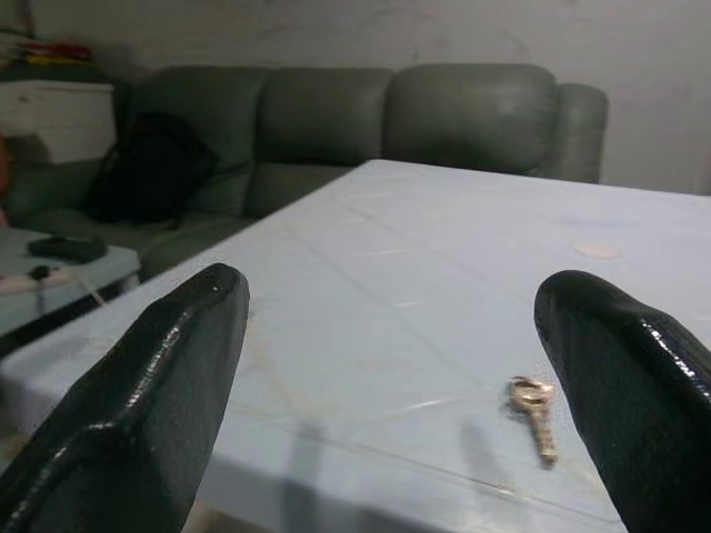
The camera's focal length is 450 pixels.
Need depth of the key located at (536, 414) from the camera. I need it in centimetres. Reply in plain English.
About 26.3 cm from the camera.
Compared with pixel (612, 390), is pixel (331, 272) closer to the camera?
No
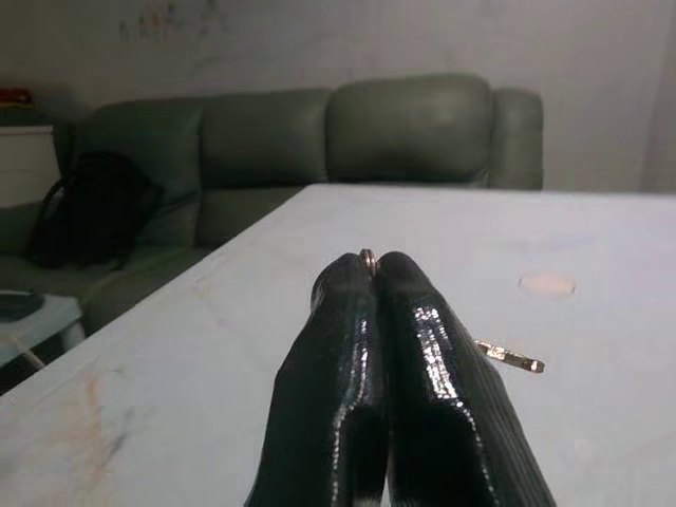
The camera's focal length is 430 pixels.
Need depth of pixel (302, 266) from the camera. I need it in centimetres. Reply in plain English.
About 48.8 cm from the camera.
Compared with pixel (214, 383), is pixel (598, 424) closer to the camera?
Yes
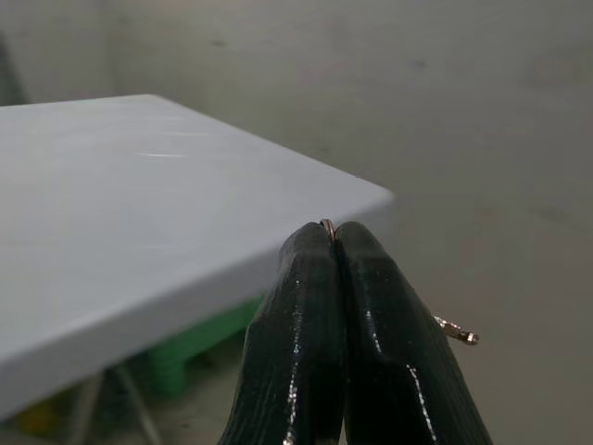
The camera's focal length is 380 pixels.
Need depth of the keys located at (326, 223) from the camera. I need it in centimetres. Reply in plain English.
About 10.0 cm from the camera.
Compared with pixel (171, 317), is pixel (325, 23) closer to the camera?
No
